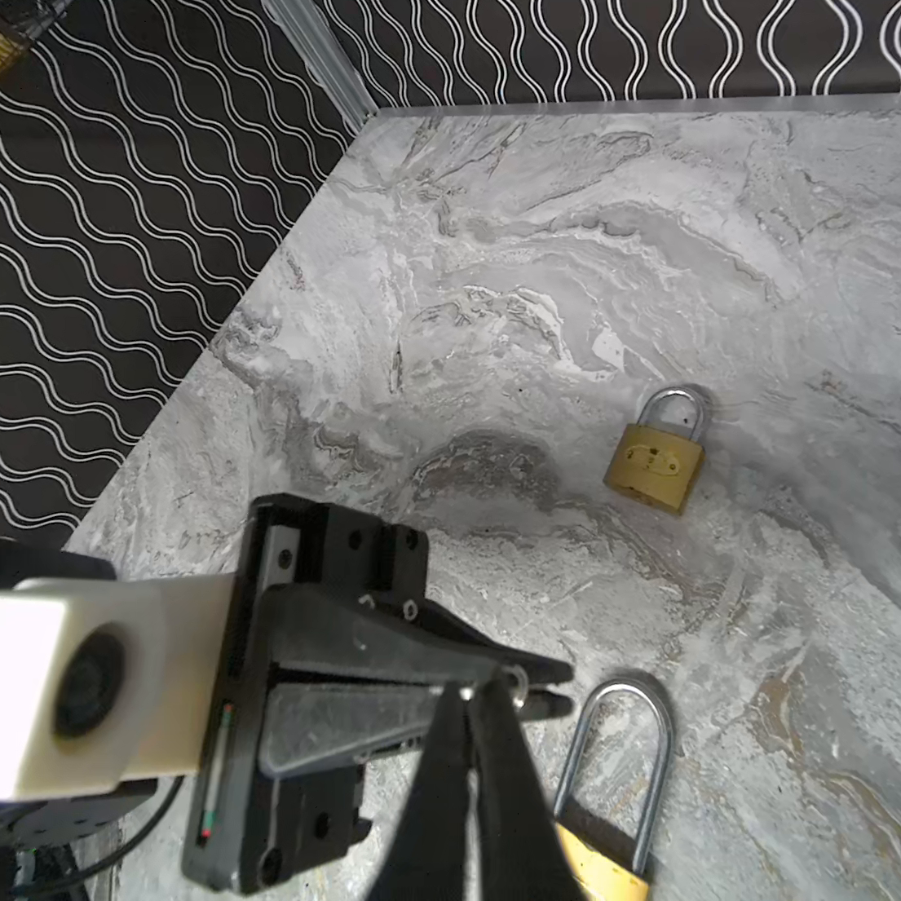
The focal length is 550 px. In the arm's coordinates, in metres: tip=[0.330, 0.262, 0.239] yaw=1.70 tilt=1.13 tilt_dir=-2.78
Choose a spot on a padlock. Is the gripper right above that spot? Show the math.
Padlock: pixel (596, 865)
Spot straight below the gripper: (673, 767)
Error right in the image ≈ -0.039 m
Error up in the image ≈ -0.034 m
Image right, in the arm's axes = (cos(yaw), sin(yaw)) = (cos(1.70), sin(1.70)) = (-0.129, 0.992)
Image up, in the arm's axes = (-sin(yaw), cos(yaw)) = (-0.992, -0.129)
Move = error right × image right + error up × image up = -0.039 × (-0.129, 0.992) + (-0.034) × (-0.992, -0.129) = (0.039, -0.034) m
Target = tip + move = (0.330, 0.262) + (0.039, -0.034) = (0.369, 0.228) m
Distance to move = √(0.039² + (-0.034)²) = 0.052 m
Lined up (within 0.02 m)? 0.052 ≥ 0.02, so no
